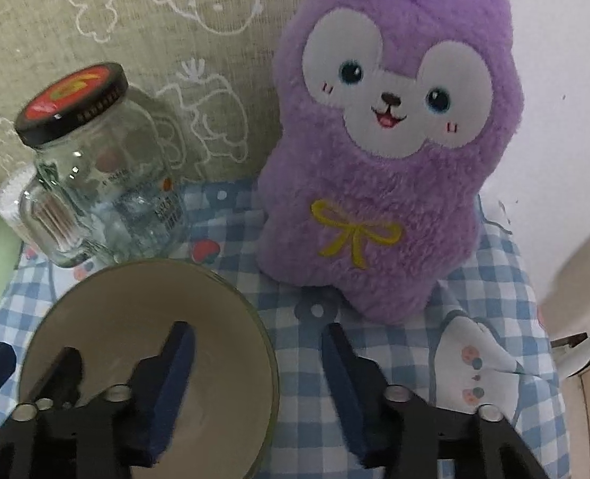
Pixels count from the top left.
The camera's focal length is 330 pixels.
Give me the depth of the beige bowl near (132, 309). Use centimetres. Return JSON.

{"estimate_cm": 14.7}

How far from the beige bowl near (132, 309) is the purple plush toy near (386, 139)? Use centimetres. Return JSON.

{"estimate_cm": 14.4}

distance from camera to the purple plush toy near (386, 139)? Use centimetres. Return JSON.

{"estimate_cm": 13.1}

How far away from the viewer does pixel (333, 231) sit? Use centimetres. Return JSON.

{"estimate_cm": 15.8}

What's the camera depth reading for pixel (0, 306)? Use centimetres. Return JSON.

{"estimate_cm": 19.8}

